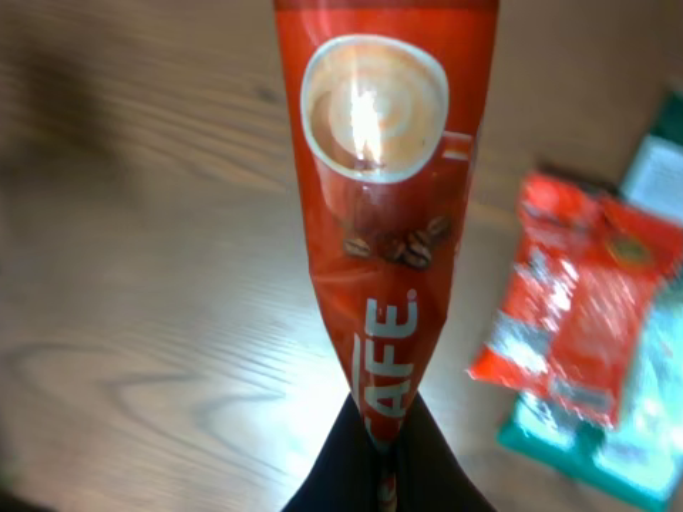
- Please identify which of the surface at (214,198) and the surface at (522,343) is nearest the camera.
- the surface at (522,343)
- Please identify which of the surface at (67,282) and the surface at (470,307) is nearest the camera.
- the surface at (470,307)
- depth from camera for the surface at (252,198)
- 0.403 m
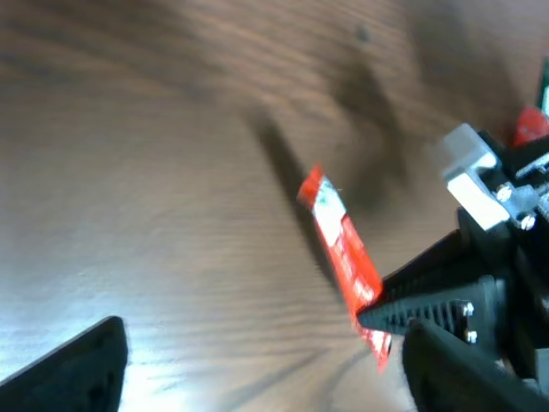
- Please identify which of the surface at (110,127) and the surface at (538,144) is nearest the camera.
- the surface at (538,144)
- Please identify which of the surface at (65,373) and the surface at (472,136) is nearest the camera.
- the surface at (65,373)
- depth from camera for the surface at (203,383)
- 0.246 m
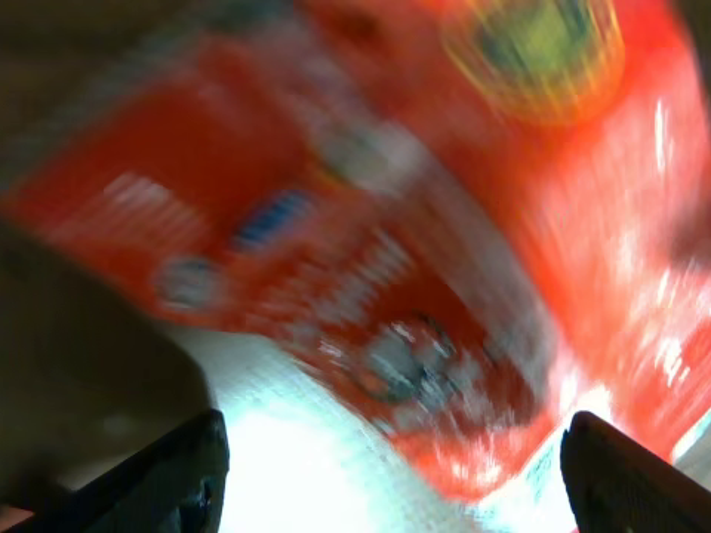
- Please identify which of the surface at (37,61) and the surface at (328,441) is nearest the camera.
- the surface at (37,61)
- Please identify which of the surface at (251,234) and the surface at (270,511) is nearest the camera.
- the surface at (251,234)
- depth from camera for the surface at (55,490)
- 0.094 m
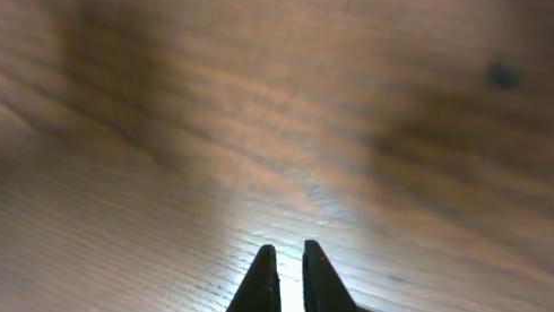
- Please identify which of the surface at (392,52) and the surface at (144,115) is nearest the camera.
- the surface at (392,52)
- depth from camera for the surface at (175,291)
- 0.183 m
